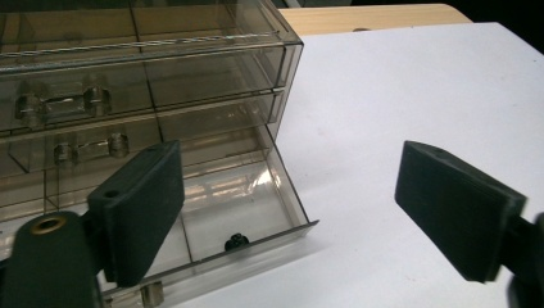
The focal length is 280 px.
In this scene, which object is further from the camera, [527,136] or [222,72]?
[527,136]

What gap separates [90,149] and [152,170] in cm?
9.6

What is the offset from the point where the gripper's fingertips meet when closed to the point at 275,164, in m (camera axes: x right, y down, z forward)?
(-0.008, 0.006, 0.106)

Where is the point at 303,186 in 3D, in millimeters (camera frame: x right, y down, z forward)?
(24, 25, 219)

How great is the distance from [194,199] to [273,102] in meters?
0.088

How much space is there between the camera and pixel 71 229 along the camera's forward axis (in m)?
0.062

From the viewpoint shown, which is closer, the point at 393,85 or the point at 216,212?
the point at 216,212

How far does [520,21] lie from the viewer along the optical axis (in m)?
0.694

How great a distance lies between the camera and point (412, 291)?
7.36 inches

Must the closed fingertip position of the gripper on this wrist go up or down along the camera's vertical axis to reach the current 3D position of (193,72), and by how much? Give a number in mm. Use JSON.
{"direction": "up", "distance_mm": 43}

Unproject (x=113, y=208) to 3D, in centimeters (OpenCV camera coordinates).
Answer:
(-3.6, 1.2, 6.3)

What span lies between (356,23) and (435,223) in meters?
0.399

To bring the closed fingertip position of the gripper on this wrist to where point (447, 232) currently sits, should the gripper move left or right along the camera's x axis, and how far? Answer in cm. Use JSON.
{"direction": "right", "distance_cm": 3.9}

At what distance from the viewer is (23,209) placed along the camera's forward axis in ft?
0.571

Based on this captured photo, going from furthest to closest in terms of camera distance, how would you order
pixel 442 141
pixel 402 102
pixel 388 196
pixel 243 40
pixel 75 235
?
pixel 402 102 → pixel 442 141 → pixel 388 196 → pixel 243 40 → pixel 75 235

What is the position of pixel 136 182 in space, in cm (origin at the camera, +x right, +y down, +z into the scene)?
(-3.5, 0.7, 7.1)

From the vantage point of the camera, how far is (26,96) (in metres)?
0.118

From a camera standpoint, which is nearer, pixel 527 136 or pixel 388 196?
pixel 388 196

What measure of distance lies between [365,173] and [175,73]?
6.70 inches

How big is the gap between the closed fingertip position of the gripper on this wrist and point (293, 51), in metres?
0.071

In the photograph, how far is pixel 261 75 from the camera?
15.9 cm

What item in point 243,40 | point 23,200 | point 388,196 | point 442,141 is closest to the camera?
point 243,40

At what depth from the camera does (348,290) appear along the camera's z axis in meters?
0.181

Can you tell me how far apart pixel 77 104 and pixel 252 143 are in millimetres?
130

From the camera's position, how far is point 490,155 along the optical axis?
27.6 cm

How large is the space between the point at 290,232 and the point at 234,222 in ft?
0.152

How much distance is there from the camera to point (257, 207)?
0.664 ft
